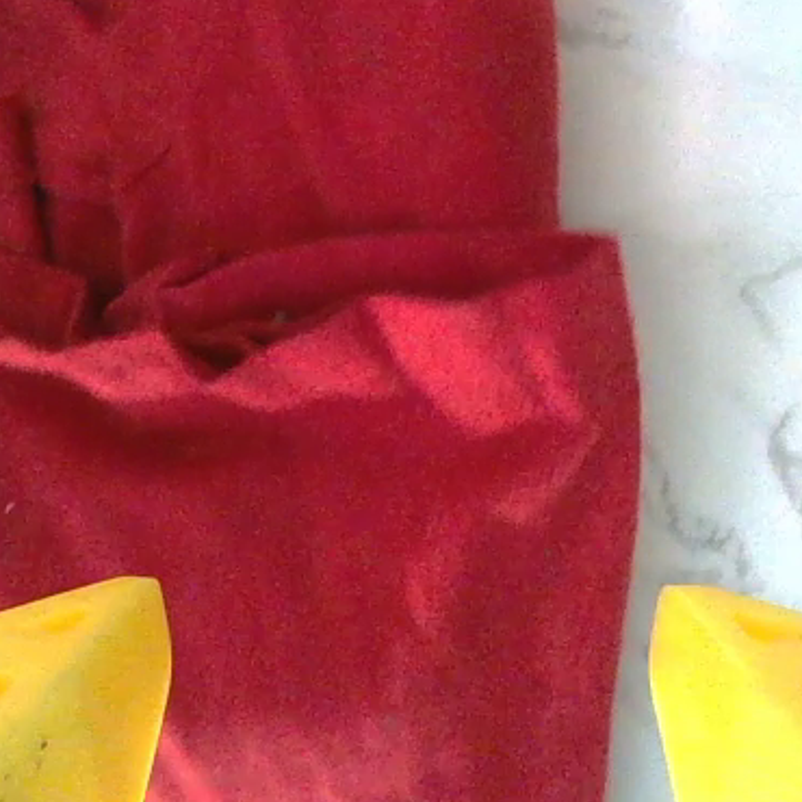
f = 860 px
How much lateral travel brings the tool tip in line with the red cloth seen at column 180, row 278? Probably 4.9 cm left.
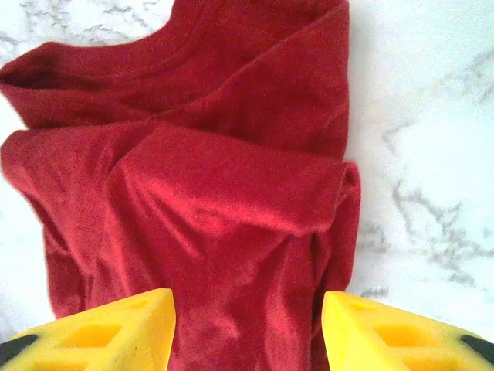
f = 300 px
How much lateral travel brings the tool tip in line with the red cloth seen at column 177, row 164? Probably 3.4 cm left.
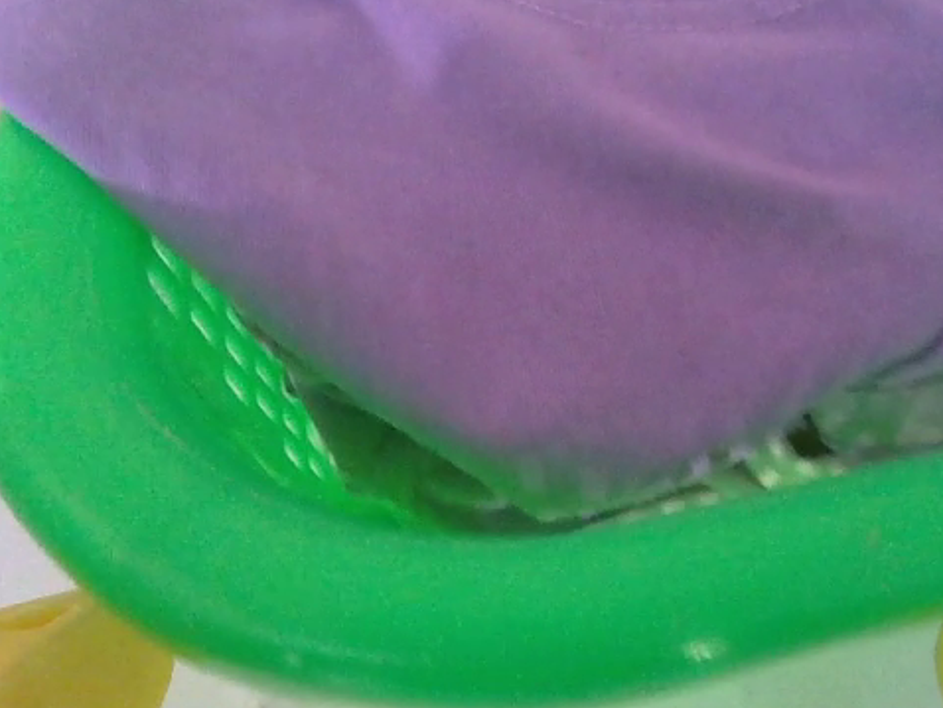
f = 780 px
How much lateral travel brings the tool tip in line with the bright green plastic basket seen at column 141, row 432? Probably 4.2 cm left.
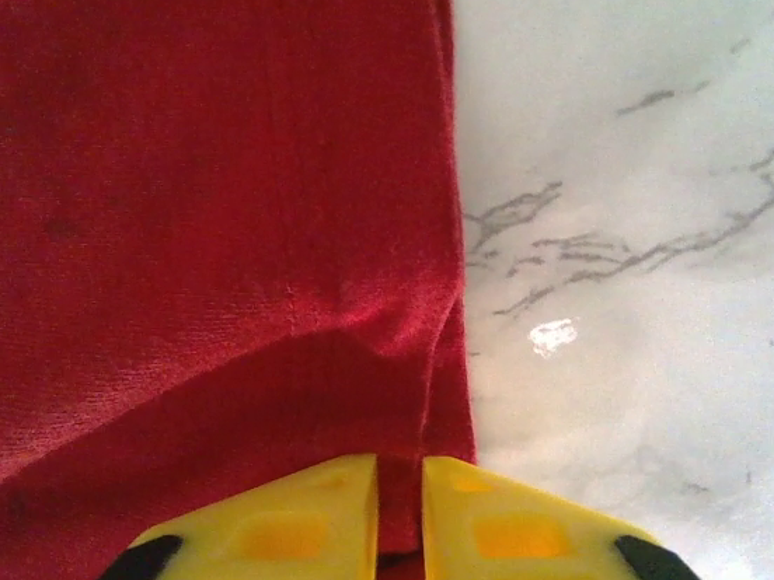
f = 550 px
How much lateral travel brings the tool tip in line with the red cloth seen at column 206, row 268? Probably 2.8 cm left.
